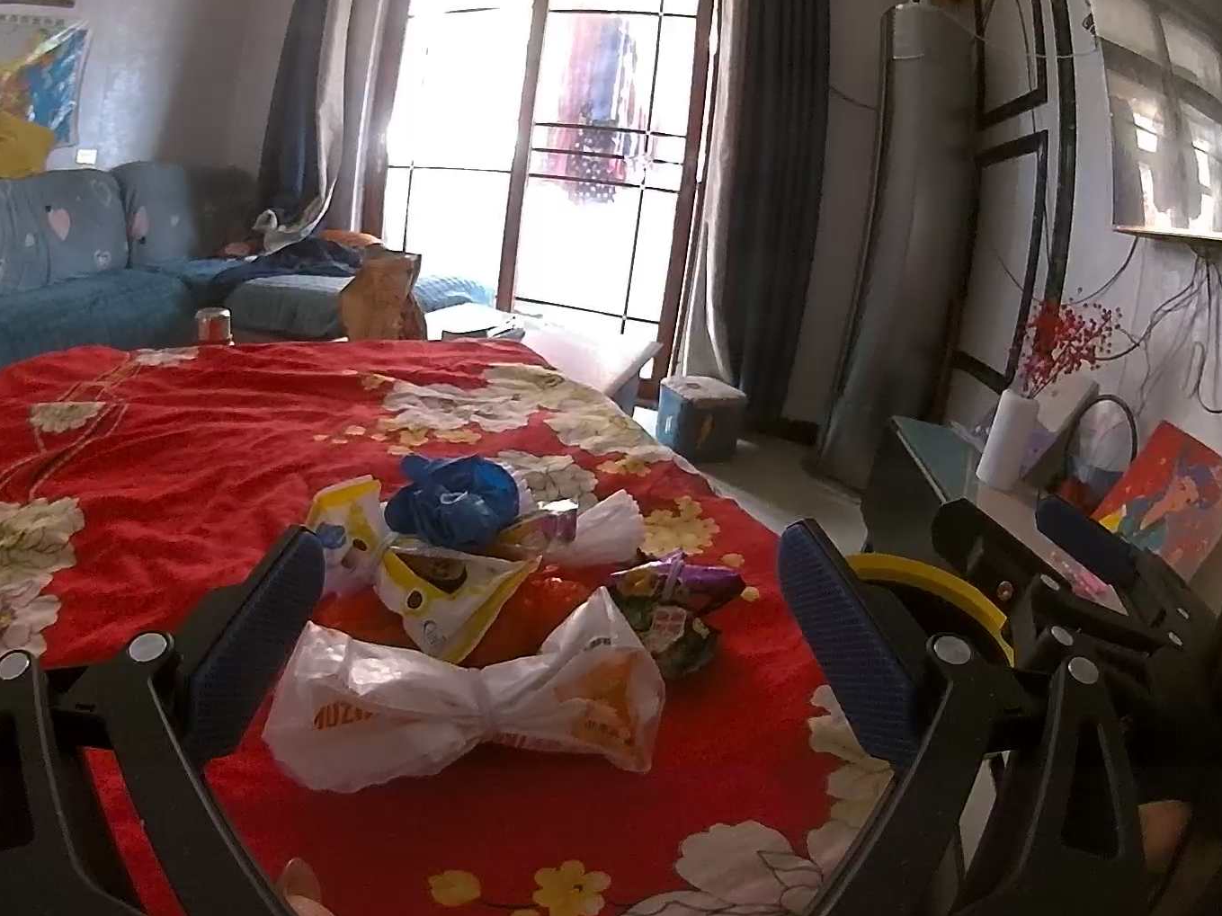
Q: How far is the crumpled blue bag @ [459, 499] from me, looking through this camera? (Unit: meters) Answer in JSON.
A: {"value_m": 0.281}
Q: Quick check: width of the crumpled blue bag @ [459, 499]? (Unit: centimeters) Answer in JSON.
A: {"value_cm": 6.6}
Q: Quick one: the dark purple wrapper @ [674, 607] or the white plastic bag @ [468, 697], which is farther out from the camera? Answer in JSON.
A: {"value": "dark purple wrapper"}
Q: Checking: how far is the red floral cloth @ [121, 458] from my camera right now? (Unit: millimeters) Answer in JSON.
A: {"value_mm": 380}
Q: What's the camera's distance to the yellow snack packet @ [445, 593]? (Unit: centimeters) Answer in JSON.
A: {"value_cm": 24.2}
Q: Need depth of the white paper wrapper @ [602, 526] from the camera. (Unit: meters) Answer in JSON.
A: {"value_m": 0.305}
